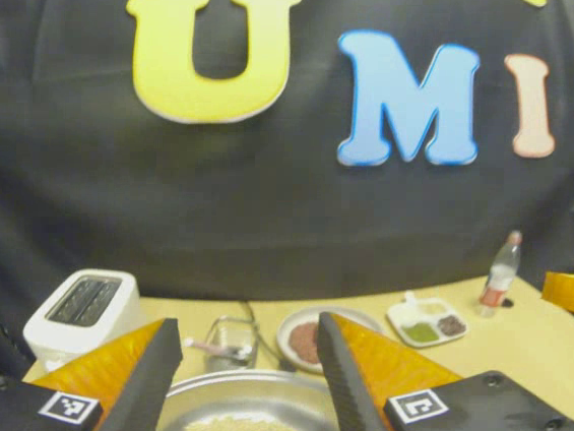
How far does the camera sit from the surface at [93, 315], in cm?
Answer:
It's roughly 42.9 cm from the lens.
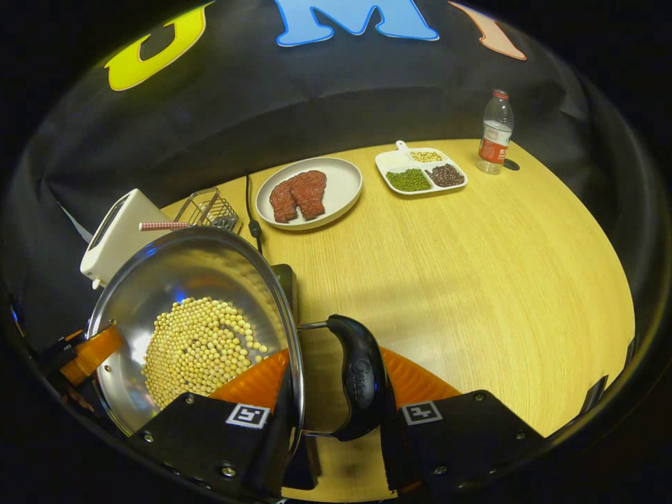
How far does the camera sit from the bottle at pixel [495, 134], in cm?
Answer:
It's roughly 28.6 cm from the lens.
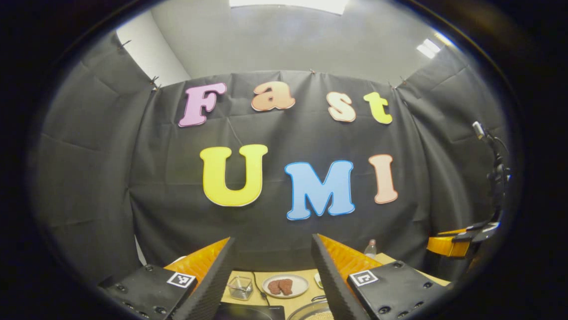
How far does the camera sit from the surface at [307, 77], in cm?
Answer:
It's roughly 100.4 cm from the lens.
